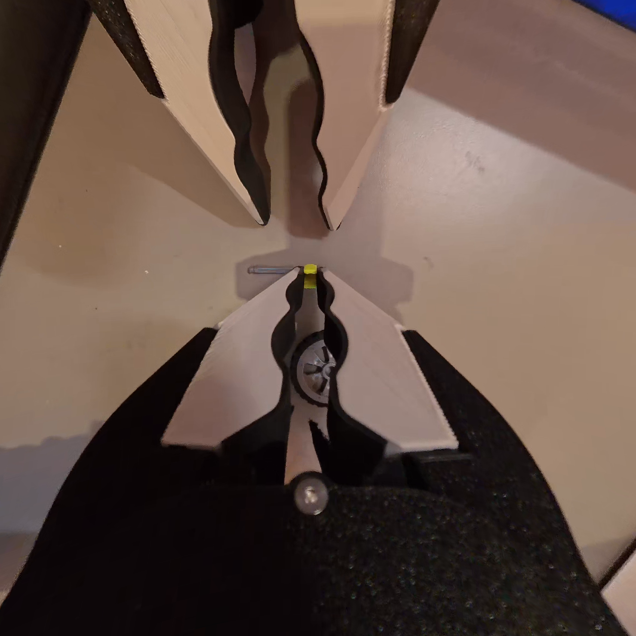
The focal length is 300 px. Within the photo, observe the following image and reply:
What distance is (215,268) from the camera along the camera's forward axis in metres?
0.160

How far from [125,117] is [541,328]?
24.5 centimetres

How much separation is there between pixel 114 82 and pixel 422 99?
0.149m

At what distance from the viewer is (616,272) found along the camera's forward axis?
0.164 m

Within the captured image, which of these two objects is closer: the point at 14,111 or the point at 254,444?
the point at 254,444

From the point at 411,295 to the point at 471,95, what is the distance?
0.332 ft

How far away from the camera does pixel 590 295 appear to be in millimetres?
168

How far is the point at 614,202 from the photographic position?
15.5cm

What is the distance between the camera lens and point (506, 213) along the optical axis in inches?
6.15

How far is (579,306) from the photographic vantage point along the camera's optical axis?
0.169 meters

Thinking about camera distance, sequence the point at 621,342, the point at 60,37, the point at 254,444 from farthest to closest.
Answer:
1. the point at 621,342
2. the point at 60,37
3. the point at 254,444

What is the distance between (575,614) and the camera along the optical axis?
4.3 cm

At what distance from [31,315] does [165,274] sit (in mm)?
79

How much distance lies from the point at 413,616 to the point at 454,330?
0.148 m

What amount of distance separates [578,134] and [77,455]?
328 mm

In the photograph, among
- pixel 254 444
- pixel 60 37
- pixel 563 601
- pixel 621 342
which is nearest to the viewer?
pixel 563 601

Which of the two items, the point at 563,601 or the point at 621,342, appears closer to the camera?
the point at 563,601

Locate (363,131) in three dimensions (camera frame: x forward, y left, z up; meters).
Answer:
(0.094, -0.015, 0.060)

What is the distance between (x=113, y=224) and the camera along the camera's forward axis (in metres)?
0.153

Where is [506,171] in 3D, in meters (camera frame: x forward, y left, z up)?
(0.151, -0.096, 0.075)

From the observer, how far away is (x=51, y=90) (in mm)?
133

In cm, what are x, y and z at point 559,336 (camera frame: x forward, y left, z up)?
(17.3, -13.6, -0.9)

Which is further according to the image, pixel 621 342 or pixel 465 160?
pixel 621 342
